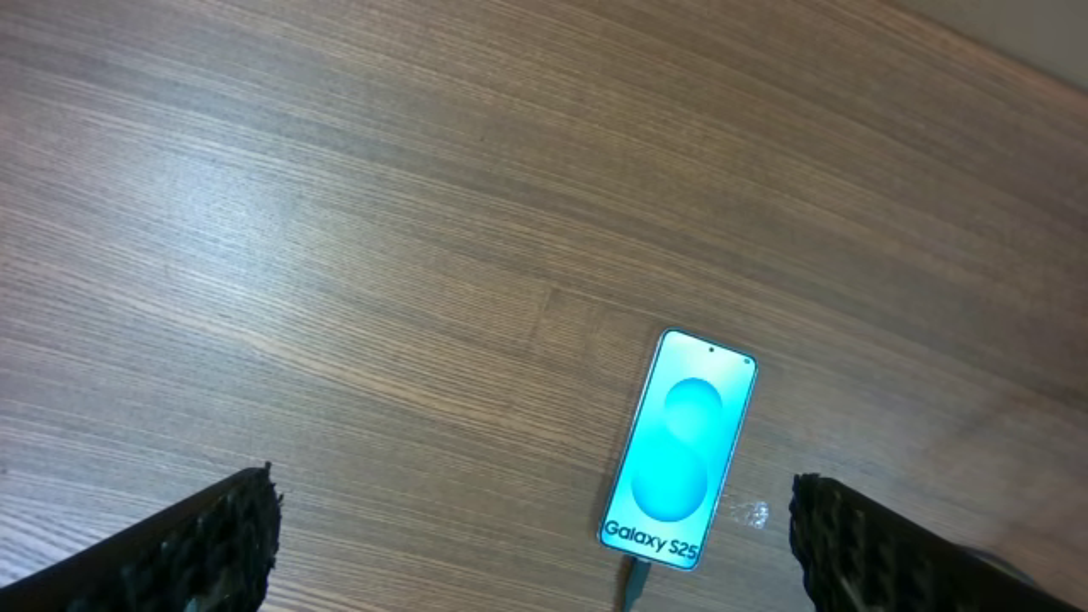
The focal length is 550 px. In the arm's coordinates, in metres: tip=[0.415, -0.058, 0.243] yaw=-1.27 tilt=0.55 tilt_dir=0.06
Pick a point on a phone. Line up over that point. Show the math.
Phone: pixel (701, 379)
Spot straight below the gripper: (484, 389)
Gap right in the image ≈ 0.141 m
Gap up in the image ≈ 0.006 m
Image right, in the arm's axes = (cos(yaw), sin(yaw)) = (cos(-1.27), sin(-1.27)) = (0.296, -0.955)
Image up, in the arm's axes = (-sin(yaw), cos(yaw)) = (0.955, 0.296)
Move = gap right * image right + gap up * image up = 0.141 * (0.296, -0.955) + 0.006 * (0.955, 0.296) = (0.047, -0.133) m
Goal = tip + move = (0.415, -0.058) + (0.047, -0.133) = (0.462, -0.191) m
Distance to move = sqrt(0.047^2 + (-0.133)^2) = 0.141 m
Lined up to begin with (within 0.02 m)? 0.141 >= 0.02, so no
